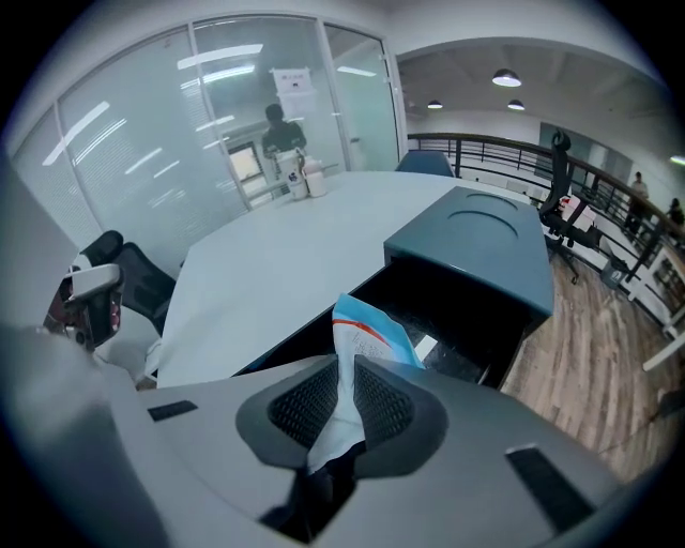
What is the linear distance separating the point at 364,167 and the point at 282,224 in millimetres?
1517

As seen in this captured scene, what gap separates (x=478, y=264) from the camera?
0.317ft

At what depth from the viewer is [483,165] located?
2930 millimetres

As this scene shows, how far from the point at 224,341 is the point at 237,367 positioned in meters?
0.05

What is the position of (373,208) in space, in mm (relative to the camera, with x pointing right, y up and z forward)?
(64, 163, 393)

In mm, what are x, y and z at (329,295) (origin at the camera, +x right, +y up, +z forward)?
(-24, -31, 204)

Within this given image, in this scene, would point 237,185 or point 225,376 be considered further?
point 237,185

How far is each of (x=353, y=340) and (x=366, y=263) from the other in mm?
142

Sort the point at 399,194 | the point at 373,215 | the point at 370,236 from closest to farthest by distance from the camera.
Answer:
the point at 370,236 → the point at 373,215 → the point at 399,194

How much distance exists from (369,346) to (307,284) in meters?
0.14

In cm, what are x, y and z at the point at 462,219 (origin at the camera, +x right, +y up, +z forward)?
(12.1, 5.5, 14.5)

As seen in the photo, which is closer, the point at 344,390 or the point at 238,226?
the point at 344,390

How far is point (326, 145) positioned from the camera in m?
1.17

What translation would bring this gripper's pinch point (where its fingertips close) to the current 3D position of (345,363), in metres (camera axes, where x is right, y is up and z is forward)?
(0.005, -0.011, -0.002)

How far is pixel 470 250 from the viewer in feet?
0.36

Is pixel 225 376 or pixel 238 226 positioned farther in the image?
pixel 238 226

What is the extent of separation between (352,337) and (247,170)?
128.3 centimetres

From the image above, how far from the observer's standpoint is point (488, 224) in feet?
0.43

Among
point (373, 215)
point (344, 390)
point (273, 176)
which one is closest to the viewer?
point (344, 390)

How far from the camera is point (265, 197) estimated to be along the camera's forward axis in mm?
1071

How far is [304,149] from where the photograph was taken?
3.536 ft

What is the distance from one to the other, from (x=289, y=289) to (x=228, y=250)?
0.32 m

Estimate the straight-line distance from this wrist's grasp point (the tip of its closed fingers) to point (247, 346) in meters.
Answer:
0.13

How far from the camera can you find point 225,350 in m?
0.16

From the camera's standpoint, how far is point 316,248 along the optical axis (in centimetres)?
29.7

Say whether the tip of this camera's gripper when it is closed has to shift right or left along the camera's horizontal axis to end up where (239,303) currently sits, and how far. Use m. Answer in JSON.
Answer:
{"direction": "left", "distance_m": 0.164}

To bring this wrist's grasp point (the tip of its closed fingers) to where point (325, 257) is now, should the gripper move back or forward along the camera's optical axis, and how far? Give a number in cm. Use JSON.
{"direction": "forward", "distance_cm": 16.3}
